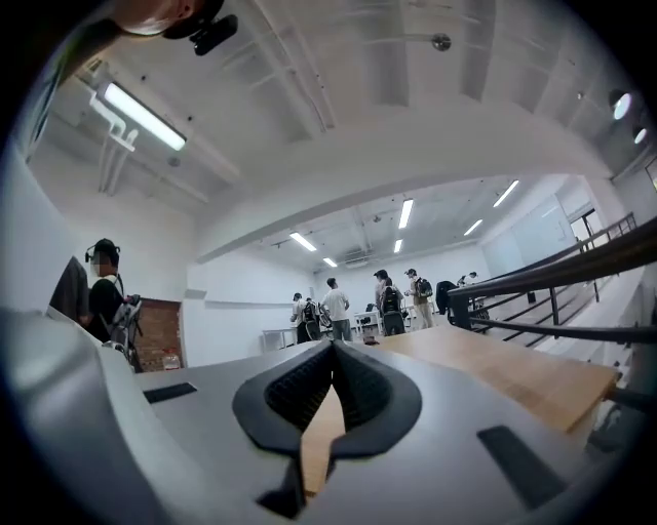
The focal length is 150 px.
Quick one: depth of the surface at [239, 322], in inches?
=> 124.7 inches.
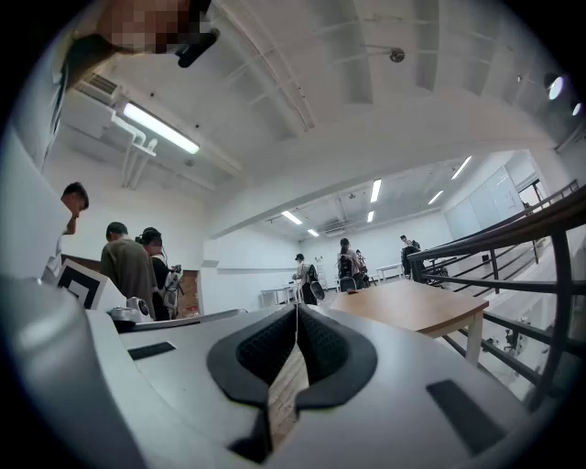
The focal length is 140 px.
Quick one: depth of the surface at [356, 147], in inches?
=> 71.4 inches.
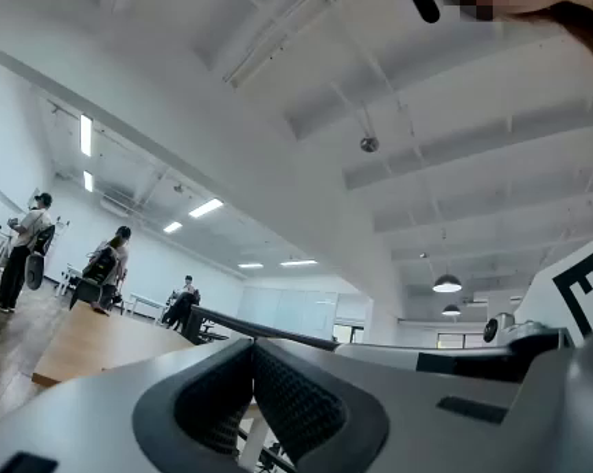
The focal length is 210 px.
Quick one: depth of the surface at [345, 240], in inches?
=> 153.3 inches.
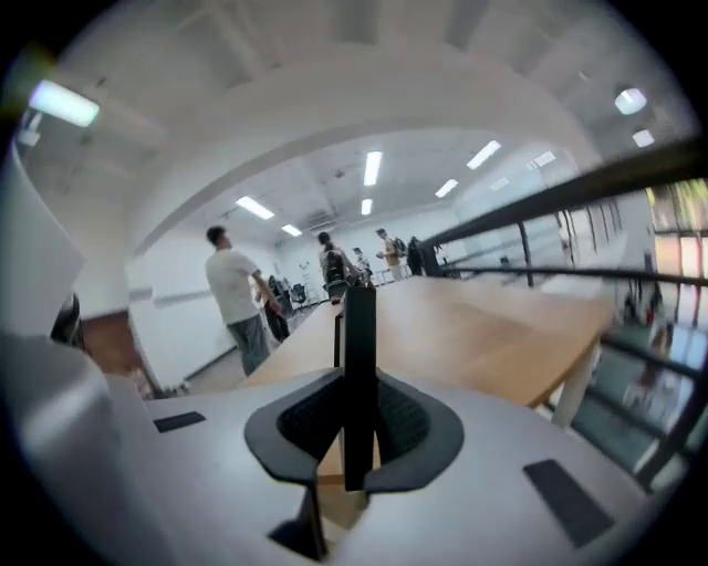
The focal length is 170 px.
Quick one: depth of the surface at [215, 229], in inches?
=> 51.2 inches.
